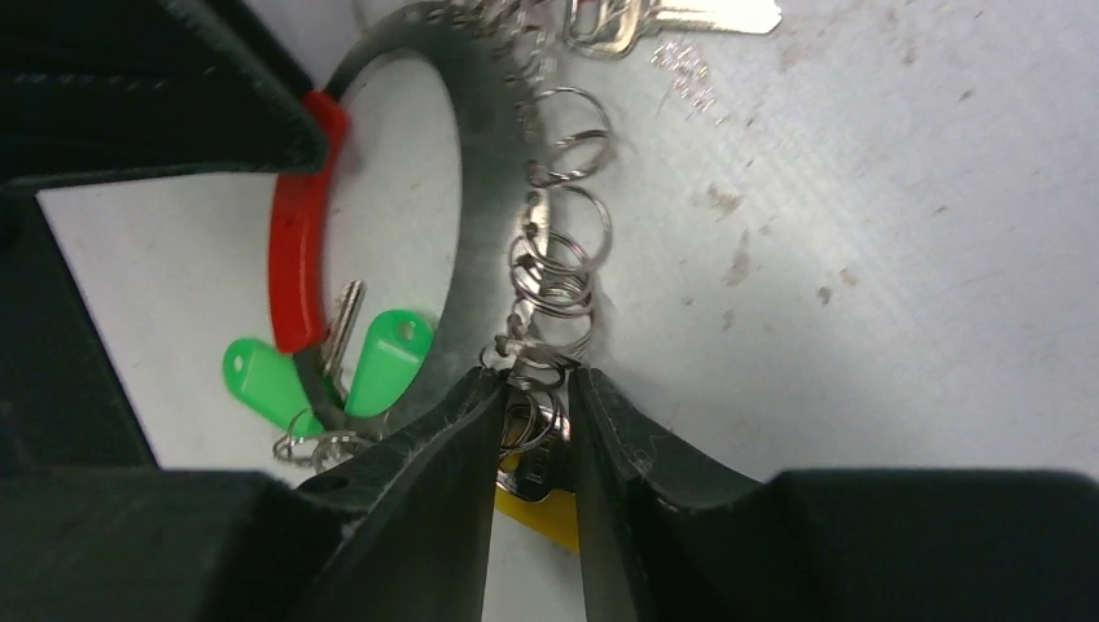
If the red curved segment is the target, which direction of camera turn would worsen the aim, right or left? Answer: right
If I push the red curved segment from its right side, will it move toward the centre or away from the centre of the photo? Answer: away from the centre
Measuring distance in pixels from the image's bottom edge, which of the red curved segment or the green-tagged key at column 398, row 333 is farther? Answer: the red curved segment
